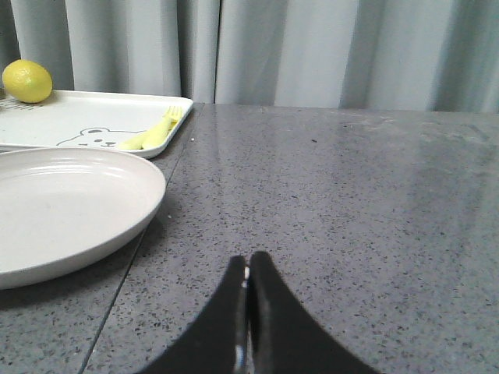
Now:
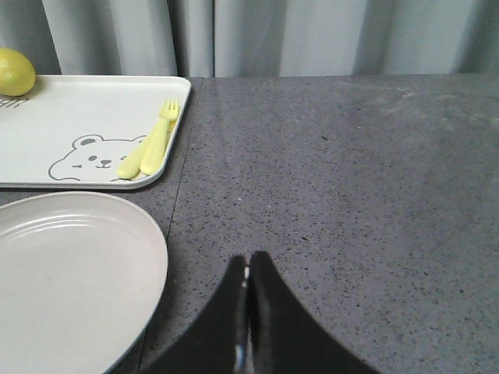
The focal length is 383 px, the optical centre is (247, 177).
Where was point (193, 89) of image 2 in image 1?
[195, 108]
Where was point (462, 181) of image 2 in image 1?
[440, 170]
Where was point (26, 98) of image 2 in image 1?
[40, 105]
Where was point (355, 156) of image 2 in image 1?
[341, 151]
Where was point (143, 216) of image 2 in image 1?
[143, 163]
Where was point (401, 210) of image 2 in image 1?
[385, 184]
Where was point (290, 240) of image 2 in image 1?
[280, 196]
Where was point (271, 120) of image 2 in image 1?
[265, 128]
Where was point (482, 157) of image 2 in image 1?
[458, 157]
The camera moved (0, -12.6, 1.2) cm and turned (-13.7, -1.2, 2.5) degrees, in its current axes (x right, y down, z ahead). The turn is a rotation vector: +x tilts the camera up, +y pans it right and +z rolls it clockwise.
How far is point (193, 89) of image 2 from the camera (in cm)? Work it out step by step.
In image 1: (195, 108)
Lens distortion: small
With the camera's turn undone = (195, 108) rotated by (13.7, 1.2, -2.5) degrees = (194, 10)
Disparity in y = 10 - 89 = -79 px
Pixels from centre = 10 - 177 = -167 px
Depth = (focal length * move down - pixels from centre * move ahead) / disparity = (383 * (-12.6) - (-167) * 1.2) / (-79) = (-4825.8 - (-200.4)) / (-79) = -4625.4 / (-79) = 58.5 cm
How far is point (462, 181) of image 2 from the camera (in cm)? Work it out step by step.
In image 1: (440, 170)
Lens distortion: small
With the camera's turn undone = (440, 170) rotated by (13.7, 1.2, -2.5) degrees = (455, 66)
Disparity in y = 66 - 181 = -115 px
Pixels from centre = 66 - 177 = -111 px
Depth = (focal length * move down - pixels from centre * move ahead) / disparity = (383 * (-12.6) - (-111) * 1.2) / (-115) = (-4825.8 - (-133.2)) / (-115) = -4692.6 / (-115) = 40.8 cm
